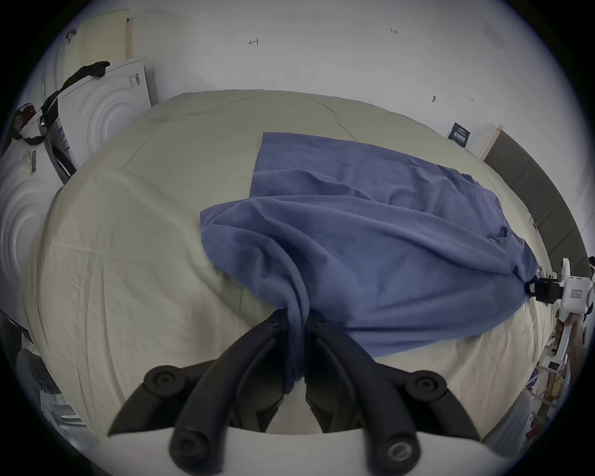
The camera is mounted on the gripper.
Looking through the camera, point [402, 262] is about 150mm away.
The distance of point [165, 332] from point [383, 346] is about 169mm.
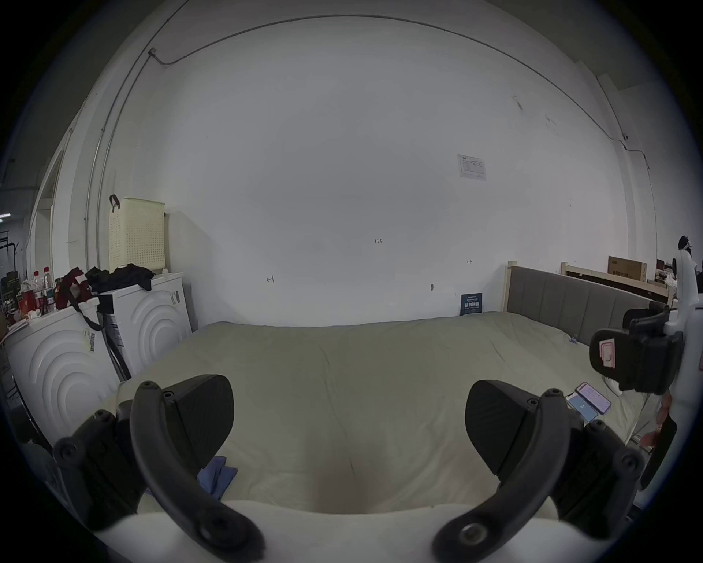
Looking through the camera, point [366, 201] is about 1123mm away.
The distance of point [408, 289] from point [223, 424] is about 1219mm.
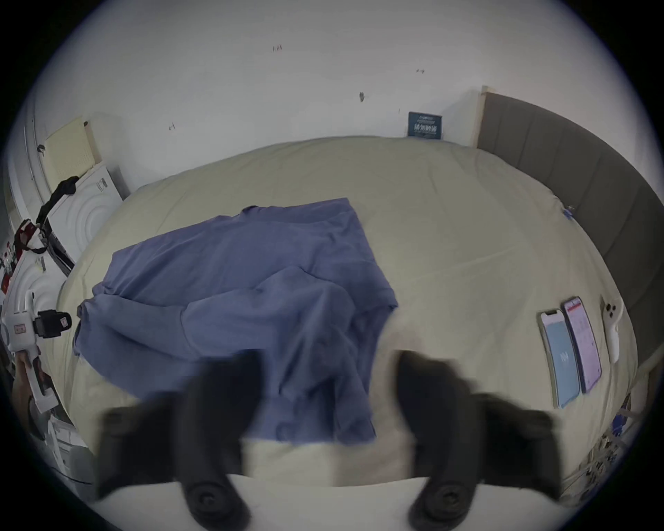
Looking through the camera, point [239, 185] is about 451mm away.
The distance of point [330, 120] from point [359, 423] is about 993mm.
